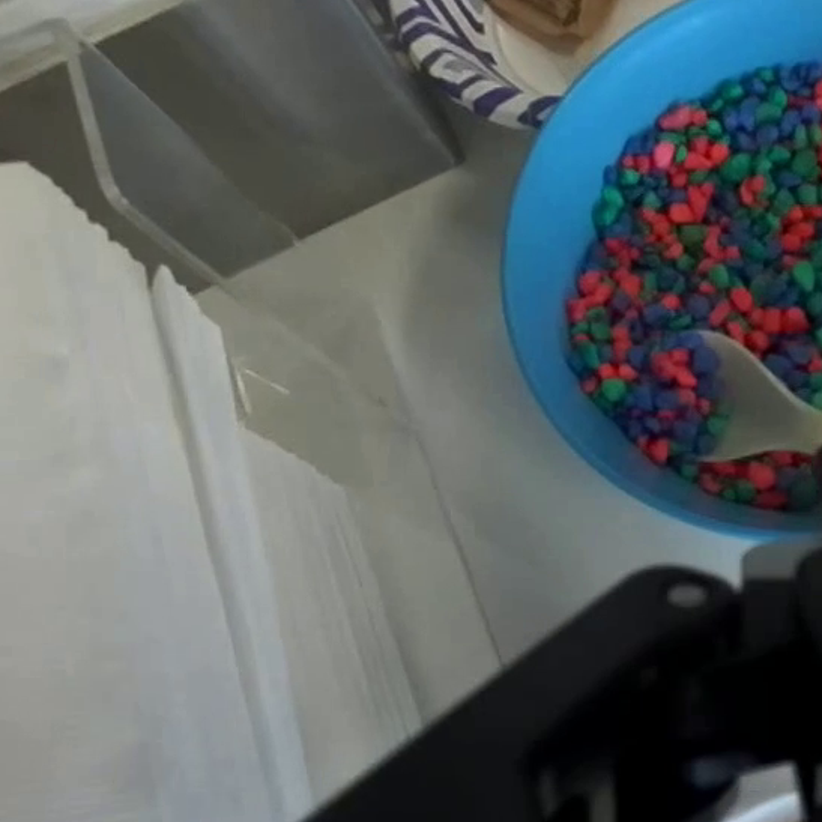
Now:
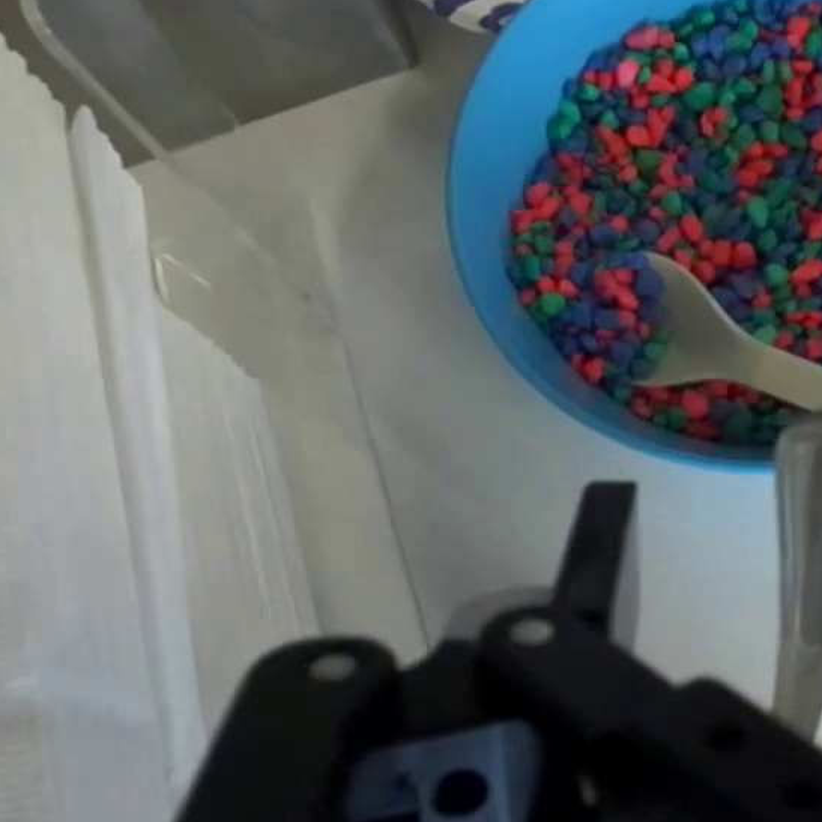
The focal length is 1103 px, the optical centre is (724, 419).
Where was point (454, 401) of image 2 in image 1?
[527, 485]
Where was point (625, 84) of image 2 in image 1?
[663, 165]
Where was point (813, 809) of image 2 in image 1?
on the gripper
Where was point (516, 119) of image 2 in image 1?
[562, 209]
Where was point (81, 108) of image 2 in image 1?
[160, 267]
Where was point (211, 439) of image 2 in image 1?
[302, 552]
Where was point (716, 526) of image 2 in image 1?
hidden
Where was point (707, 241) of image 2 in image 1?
[757, 310]
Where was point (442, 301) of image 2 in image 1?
[507, 388]
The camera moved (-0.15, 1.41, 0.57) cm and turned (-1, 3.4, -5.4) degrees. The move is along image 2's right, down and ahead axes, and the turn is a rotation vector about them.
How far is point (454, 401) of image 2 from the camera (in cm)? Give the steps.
In image 1: (527, 485)
Lens distortion: small
Corrected for the turn = (527, 485) rotated by (1, -3.4, 5.4) degrees = (454, 444)
Parallax in y = 444 - 401 = 43 px
Pixels from centre = 444 - 419 = 25 px
Depth = (focal length * move down - pixels from centre * move ahead) / parallax = (1103 * 1.41 - 25 * 0.57) / 43 = (1555.23 - 14.25) / 43 = 1540.98 / 43 = 35.8 cm
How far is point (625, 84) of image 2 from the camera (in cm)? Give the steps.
In image 1: (663, 165)
Lens distortion: small
Corrected for the turn = (663, 165) rotated by (1, -3.4, 5.4) degrees = (622, 136)
Parallax in y = 136 - 84 = 52 px
Pixels from centre = 136 - 419 = -283 px
Depth = (focal length * move down - pixels from centre * move ahead) / parallax = (1103 * 1.41 - (-283) * 0.57) / 52 = (1555.23 - (-161.31)) / 52 = 1716.54 / 52 = 33.0 cm
